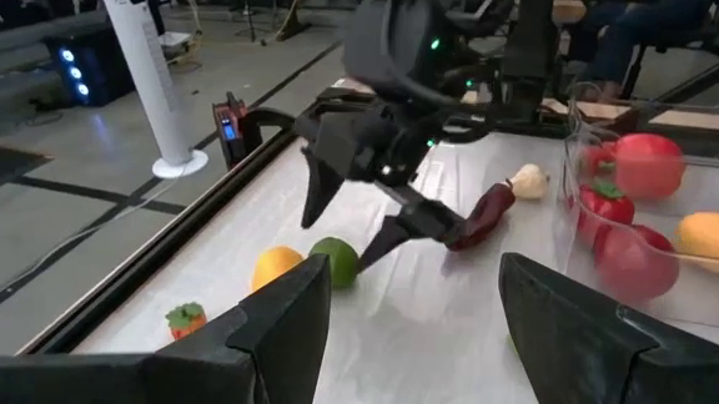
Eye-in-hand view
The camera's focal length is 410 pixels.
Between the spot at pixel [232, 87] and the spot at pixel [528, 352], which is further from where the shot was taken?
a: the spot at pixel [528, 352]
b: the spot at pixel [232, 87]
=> b
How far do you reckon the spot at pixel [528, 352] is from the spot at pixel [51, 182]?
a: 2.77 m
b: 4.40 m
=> a
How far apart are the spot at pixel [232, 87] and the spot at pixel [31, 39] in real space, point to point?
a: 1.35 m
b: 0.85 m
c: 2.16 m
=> a
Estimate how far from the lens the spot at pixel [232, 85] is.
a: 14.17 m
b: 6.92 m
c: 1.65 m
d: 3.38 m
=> d
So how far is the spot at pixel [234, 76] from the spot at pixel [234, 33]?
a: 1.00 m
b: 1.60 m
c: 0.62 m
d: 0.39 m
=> b
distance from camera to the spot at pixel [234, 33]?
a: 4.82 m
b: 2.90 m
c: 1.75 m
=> a
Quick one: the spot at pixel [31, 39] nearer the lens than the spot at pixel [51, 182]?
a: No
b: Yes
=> a
